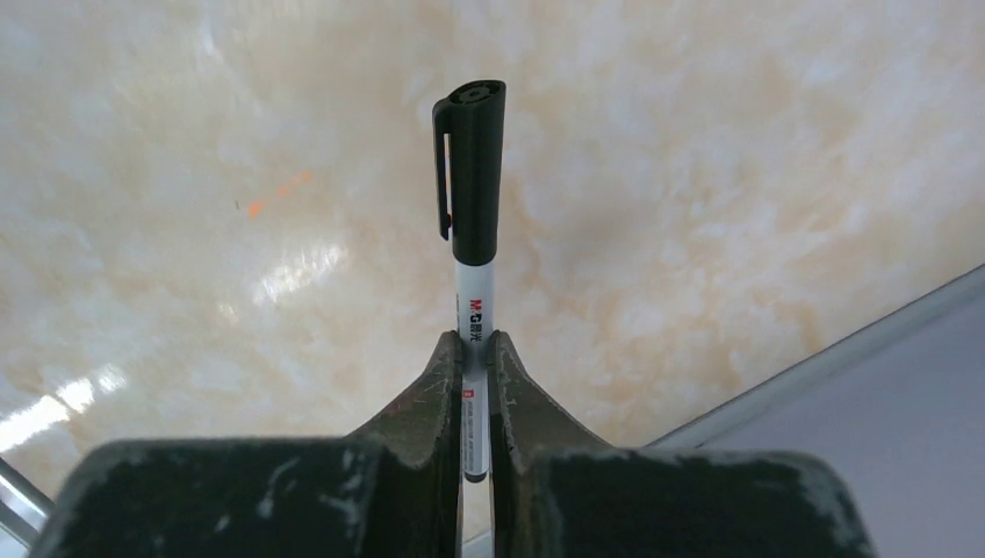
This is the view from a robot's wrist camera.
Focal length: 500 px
the black marker cap located at column 469, row 111 depth: 96 millimetres
the black marker cap located at column 469, row 111 max extent: 40 millimetres
breadth of the black marker cap located at column 469, row 111: 13 millimetres
